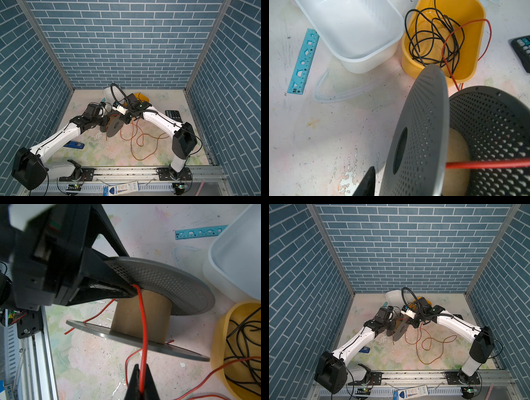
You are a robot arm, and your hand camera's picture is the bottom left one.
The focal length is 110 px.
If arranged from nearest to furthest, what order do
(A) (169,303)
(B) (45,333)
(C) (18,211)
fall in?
(C) (18,211) → (A) (169,303) → (B) (45,333)

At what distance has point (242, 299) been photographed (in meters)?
0.209

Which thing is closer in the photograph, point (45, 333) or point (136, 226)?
point (45, 333)

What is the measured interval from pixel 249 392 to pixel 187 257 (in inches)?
12.18

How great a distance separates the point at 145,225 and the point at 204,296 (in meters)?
0.327

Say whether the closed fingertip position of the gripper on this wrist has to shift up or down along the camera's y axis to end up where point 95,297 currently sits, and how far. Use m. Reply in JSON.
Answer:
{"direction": "up", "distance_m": 0.058}

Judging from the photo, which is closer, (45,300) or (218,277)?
(45,300)

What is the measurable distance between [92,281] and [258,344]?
1.098 feet

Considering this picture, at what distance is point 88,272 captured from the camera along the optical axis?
0.078 meters

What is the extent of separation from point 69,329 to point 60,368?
9.3 centimetres

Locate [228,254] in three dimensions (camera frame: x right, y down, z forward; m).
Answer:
(0.261, -0.117, 0.276)

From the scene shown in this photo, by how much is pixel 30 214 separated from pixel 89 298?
7.2cm

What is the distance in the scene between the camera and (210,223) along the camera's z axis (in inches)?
12.39

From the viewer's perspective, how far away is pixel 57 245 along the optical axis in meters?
0.073

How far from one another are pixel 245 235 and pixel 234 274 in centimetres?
11.5

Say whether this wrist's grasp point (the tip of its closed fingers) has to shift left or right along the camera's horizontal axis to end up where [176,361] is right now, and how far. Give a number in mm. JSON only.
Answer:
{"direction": "right", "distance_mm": 98}

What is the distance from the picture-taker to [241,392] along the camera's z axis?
17.6 cm

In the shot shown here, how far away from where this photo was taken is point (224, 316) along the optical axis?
0.200 m

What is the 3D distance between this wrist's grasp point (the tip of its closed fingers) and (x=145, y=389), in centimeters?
2.8

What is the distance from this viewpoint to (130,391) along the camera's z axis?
2.52 inches

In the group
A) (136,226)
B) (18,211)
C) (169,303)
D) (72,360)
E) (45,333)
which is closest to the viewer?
(18,211)

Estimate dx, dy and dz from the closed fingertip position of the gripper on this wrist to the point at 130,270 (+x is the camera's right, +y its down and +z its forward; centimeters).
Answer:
(-0.6, -8.6, 3.1)

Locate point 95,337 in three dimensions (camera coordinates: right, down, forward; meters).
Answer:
(-0.091, 0.088, 0.297)

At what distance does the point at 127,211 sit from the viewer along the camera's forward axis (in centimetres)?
39.2

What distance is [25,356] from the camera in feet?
1.059

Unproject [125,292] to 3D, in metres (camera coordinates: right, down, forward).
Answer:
(-0.005, -0.010, 0.126)
